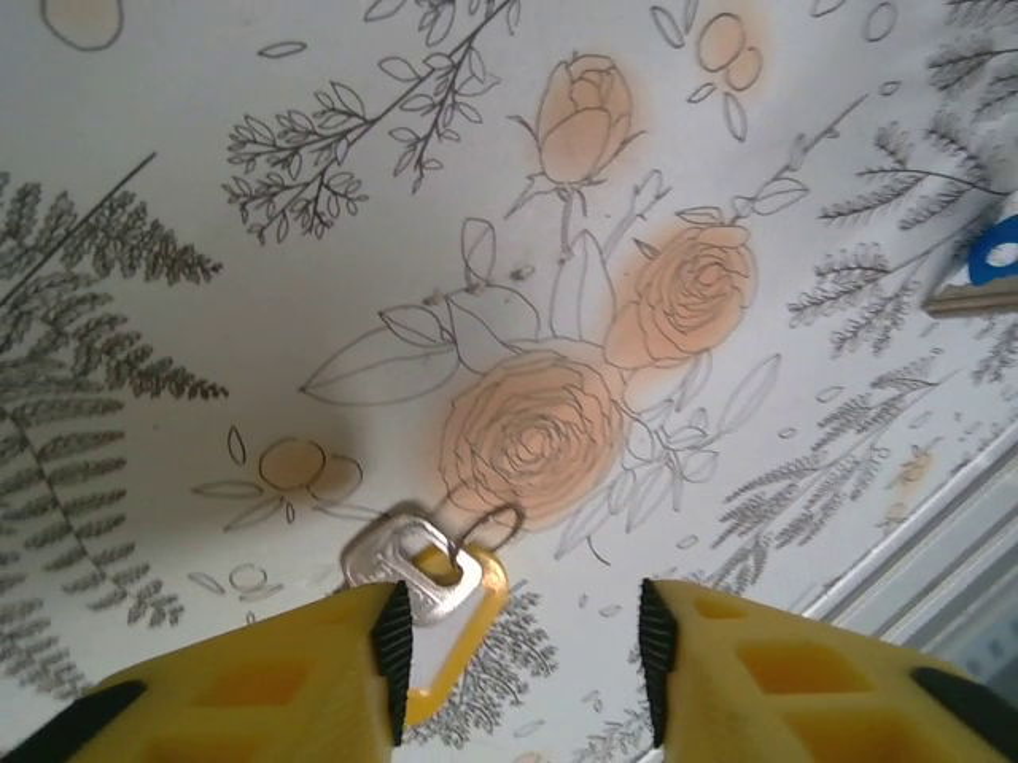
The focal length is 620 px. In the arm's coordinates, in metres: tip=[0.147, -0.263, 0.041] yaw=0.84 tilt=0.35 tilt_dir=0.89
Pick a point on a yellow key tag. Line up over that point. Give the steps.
Yellow key tag: at (471, 619)
Where the gripper would land: (469, 499)
Offset right in the picture ≈ -0.002 m
Offset up in the picture ≈ -0.031 m
Picture right, in the arm's axes = (cos(yaw), sin(yaw)) = (cos(0.84), sin(0.84)) = (0.667, 0.745)
Picture up, in the arm's axes = (-sin(yaw), cos(yaw)) = (-0.745, 0.667)
Move = offset right · picture right + offset up · picture up = -0.002 · (0.667, 0.745) + (-0.031) · (-0.745, 0.667) = (0.022, -0.022) m
Goal = tip + move = (0.147, -0.263) + (0.022, -0.022) = (0.169, -0.285) m
Length of the move = √(0.022² + (-0.022)²) = 0.031 m
Already lined up (within 0.02 m)? 0.031 ≥ 0.02, so no
